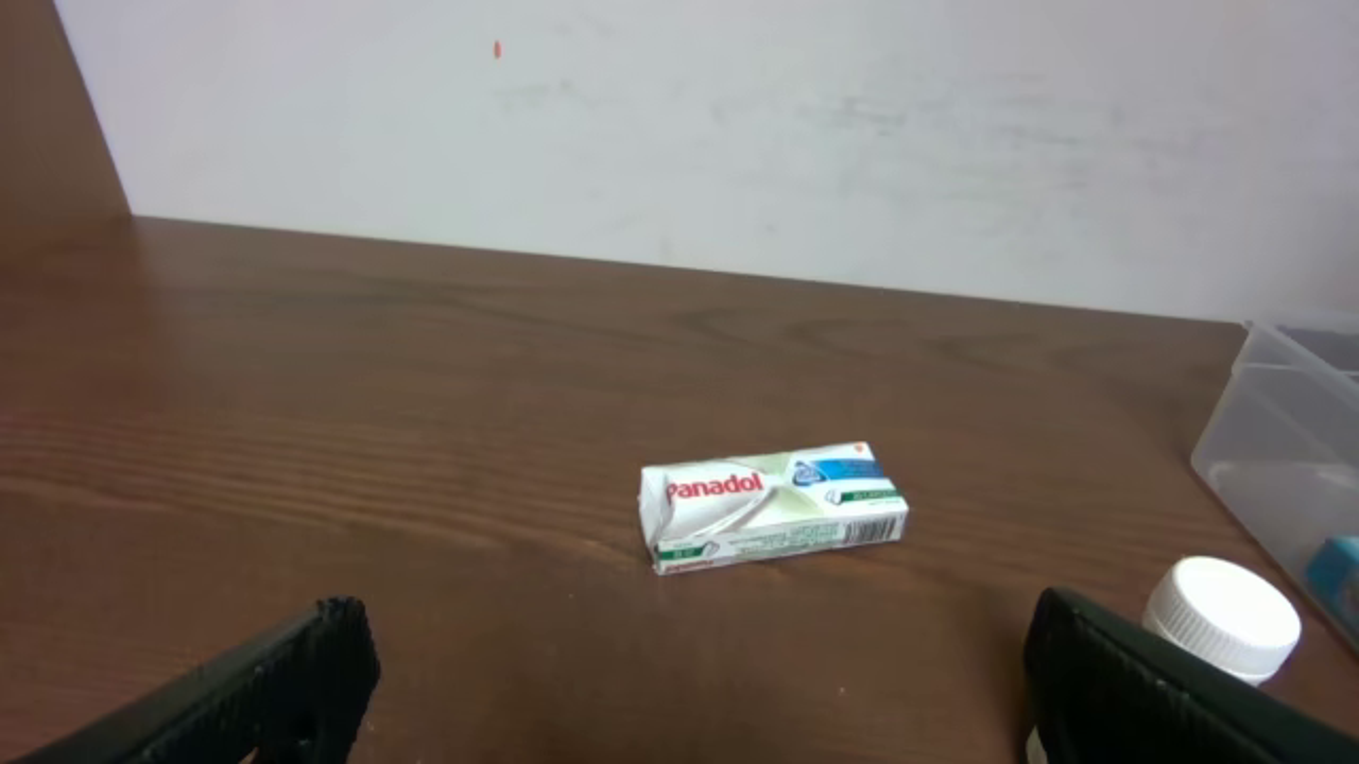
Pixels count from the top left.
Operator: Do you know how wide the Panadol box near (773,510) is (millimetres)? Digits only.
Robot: 50
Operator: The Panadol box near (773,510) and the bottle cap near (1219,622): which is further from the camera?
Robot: Panadol box
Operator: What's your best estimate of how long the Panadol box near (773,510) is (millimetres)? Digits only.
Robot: 125
